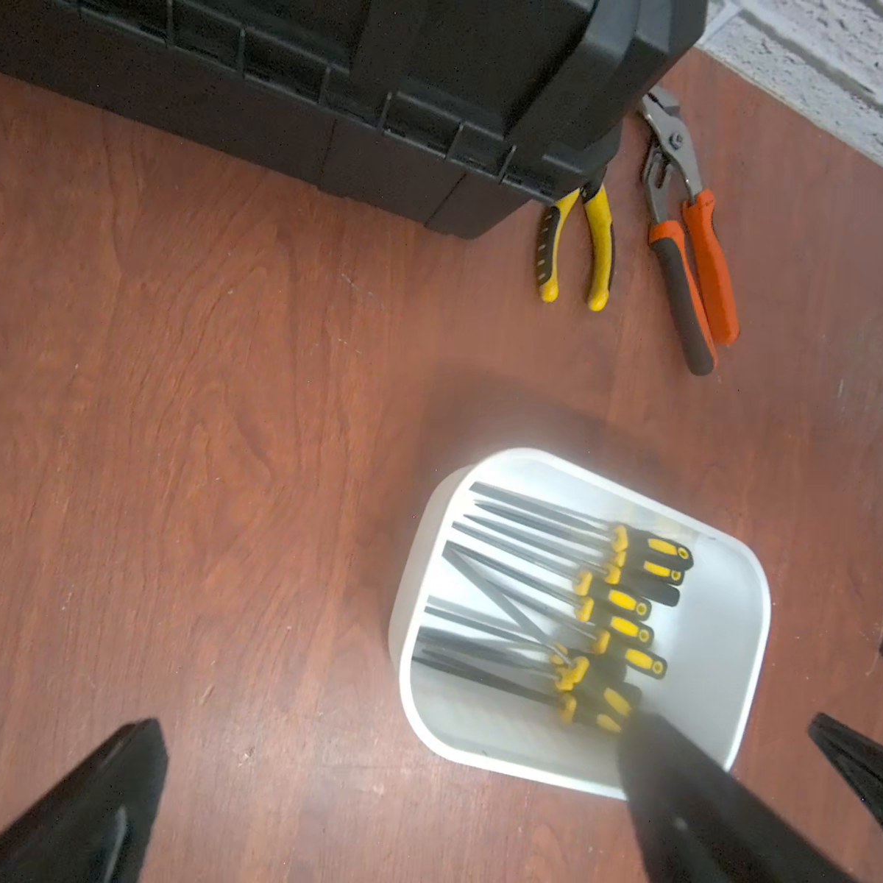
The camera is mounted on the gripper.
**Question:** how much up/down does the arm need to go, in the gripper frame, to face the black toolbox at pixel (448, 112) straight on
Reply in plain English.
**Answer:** Looking through the wrist camera, the vertical separation between the gripper's forward line and the black toolbox is 11.5 cm up.

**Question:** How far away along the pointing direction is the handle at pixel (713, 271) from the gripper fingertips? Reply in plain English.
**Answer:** Looking down the gripper's axis, the fingertips are behind the handle at pixel (713, 271) by 33.8 cm.

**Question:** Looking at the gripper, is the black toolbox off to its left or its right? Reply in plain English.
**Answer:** To bring the tool in line with the black toolbox, nudge it right.

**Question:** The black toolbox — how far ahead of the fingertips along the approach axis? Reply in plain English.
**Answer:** The remaining forward travel before the fingers are even with the black toolbox is 18.6 cm.

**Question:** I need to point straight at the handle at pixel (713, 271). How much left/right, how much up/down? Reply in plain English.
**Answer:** The gripper is lined up with the handle at pixel (713, 271) once it moves 24.5 cm to the right and 3.4 cm up.

